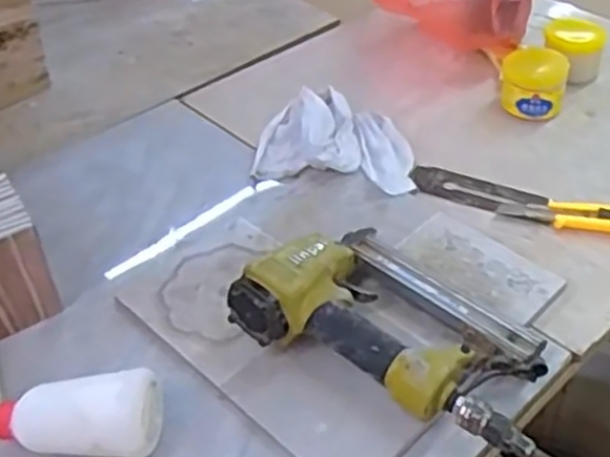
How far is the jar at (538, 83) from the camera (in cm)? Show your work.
Opposite edges: (534, 45), (534, 121)
Physical size ≈ 9.6 cm
Size in pixels = 121 - 45 = 76 px
Focal length ≈ 770 px
Distance = focal length · physical size / size in pixels = 770 · 9.6 / 76 = 97.3 cm
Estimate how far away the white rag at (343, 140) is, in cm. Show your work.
Opposite edges: (258, 140), (414, 158)
Physical size ≈ 18.0 cm
Size in pixels = √((414 - 258)² + (158 - 140)²) = 157 px
Distance = focal length · physical size / size in pixels = 770 · 18.0 / 157 = 88.3 cm
